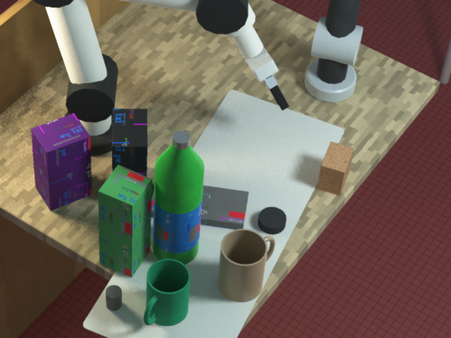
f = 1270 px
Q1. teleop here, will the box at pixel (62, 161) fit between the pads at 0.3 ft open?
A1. no

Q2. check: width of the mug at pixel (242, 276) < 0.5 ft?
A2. yes

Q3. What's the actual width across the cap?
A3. roughly 0.2 ft

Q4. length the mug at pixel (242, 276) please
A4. roughly 0.4 ft

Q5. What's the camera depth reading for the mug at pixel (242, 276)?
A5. roughly 7.5 ft

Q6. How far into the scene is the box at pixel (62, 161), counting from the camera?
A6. roughly 7.8 ft

